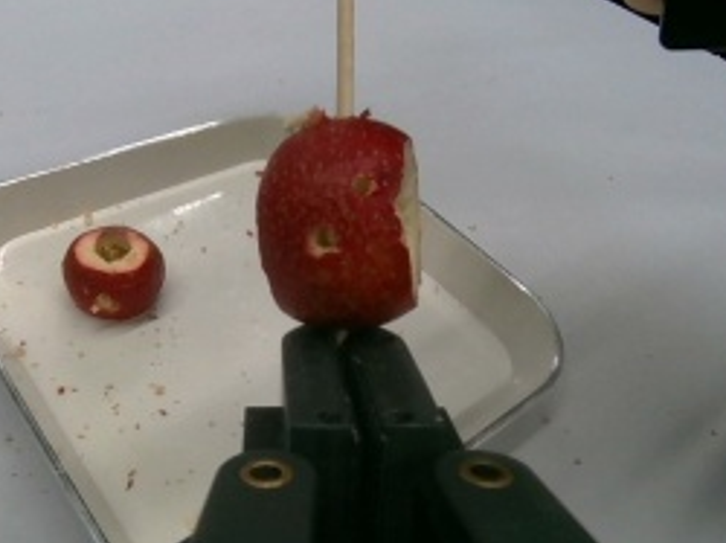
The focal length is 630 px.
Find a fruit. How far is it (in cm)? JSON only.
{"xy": [335, 193], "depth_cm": 8.2}
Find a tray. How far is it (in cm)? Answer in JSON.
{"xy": [135, 390], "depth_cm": 17.6}
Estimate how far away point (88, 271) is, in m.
0.179
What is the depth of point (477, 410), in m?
0.188
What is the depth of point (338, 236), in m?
0.084
